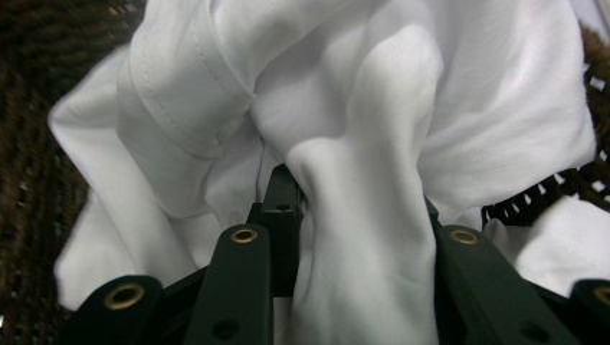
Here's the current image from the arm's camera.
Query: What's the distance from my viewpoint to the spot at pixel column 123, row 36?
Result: 23.3 cm.
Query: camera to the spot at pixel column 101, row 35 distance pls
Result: 22.7 cm.
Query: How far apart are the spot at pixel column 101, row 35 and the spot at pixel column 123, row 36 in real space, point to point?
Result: 1.4 cm.
